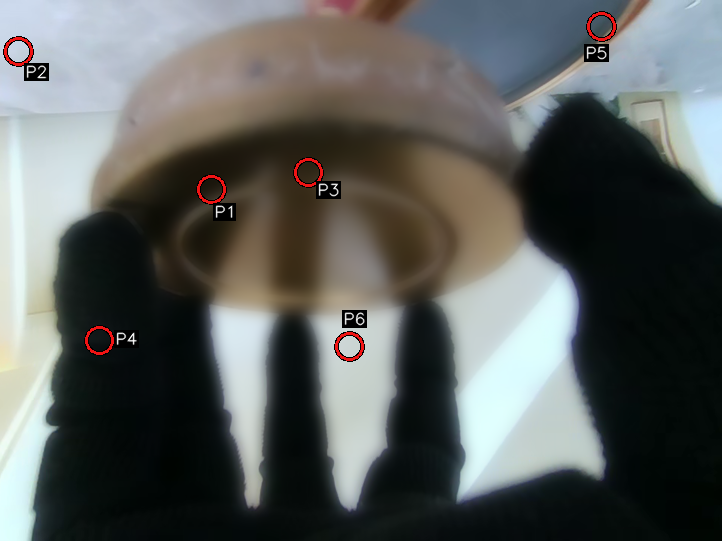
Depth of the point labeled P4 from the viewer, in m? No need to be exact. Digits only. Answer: 0.07
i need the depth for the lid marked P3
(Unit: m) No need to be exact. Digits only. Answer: 0.07
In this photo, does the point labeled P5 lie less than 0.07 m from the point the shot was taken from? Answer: No.
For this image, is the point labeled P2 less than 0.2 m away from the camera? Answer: No.
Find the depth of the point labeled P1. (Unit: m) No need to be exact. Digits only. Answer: 0.07
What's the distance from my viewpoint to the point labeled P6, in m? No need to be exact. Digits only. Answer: 0.38
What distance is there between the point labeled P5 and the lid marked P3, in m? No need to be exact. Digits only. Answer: 0.14
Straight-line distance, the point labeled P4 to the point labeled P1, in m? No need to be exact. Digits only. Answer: 0.03
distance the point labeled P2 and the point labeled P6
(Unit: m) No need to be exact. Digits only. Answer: 0.35
